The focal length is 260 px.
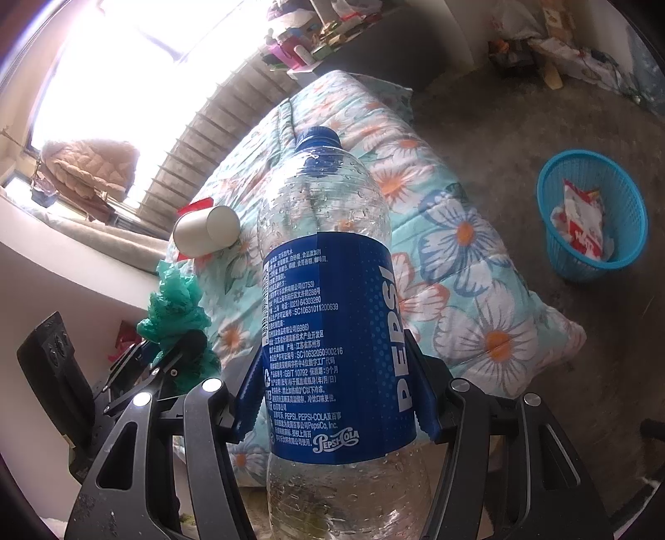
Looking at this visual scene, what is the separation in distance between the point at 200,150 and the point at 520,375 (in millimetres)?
2520

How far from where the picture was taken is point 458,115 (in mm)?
755

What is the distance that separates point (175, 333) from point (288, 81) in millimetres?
2347

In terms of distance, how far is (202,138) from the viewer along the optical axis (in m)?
1.809

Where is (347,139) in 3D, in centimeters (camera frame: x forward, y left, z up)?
(25.6, -0.8, 14.9)

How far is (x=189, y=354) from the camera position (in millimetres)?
159

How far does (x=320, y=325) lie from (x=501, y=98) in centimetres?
108.7

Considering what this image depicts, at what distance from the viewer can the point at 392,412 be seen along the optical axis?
0.245ft

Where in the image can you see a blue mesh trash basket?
(592, 216)

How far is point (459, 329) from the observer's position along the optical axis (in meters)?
0.133

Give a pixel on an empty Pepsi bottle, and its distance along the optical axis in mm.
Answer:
[333, 324], 79 mm

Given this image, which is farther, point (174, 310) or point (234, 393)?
point (174, 310)

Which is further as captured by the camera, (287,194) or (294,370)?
(287,194)

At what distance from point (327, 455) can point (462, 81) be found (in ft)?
4.194

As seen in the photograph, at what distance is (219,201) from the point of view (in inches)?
15.95

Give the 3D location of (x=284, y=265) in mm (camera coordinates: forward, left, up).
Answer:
(91, 20, 3)

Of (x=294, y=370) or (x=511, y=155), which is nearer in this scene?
(x=294, y=370)

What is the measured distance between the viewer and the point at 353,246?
0.090 m

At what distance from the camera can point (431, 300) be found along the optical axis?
0.148m
